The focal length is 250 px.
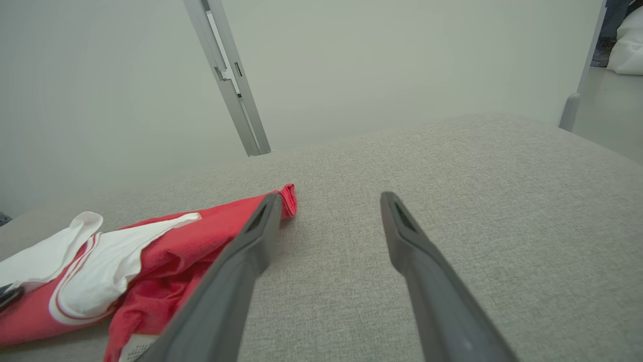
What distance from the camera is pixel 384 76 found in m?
0.66

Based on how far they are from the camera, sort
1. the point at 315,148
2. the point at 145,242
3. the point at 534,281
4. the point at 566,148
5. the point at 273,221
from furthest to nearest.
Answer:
the point at 315,148, the point at 566,148, the point at 145,242, the point at 534,281, the point at 273,221

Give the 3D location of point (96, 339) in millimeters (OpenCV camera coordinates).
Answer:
(-186, 131, 196)

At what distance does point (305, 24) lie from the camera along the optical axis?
1.927ft

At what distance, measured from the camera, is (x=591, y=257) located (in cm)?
17.2

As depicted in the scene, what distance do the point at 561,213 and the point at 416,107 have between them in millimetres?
552

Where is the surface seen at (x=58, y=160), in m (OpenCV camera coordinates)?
(-0.826, -0.064, 0.744)

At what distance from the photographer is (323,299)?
190mm

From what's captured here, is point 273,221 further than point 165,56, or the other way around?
point 165,56

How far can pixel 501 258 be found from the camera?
186 millimetres

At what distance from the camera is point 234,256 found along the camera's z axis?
0.08 m

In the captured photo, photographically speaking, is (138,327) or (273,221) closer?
(273,221)

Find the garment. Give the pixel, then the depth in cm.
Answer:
(176,247), 18.4 cm

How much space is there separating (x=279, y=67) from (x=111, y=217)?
49.0cm

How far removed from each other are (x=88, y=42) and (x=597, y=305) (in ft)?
3.15

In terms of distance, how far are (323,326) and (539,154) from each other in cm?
31.2

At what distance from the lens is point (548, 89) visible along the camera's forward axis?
68.2cm

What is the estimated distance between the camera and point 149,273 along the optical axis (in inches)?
7.26
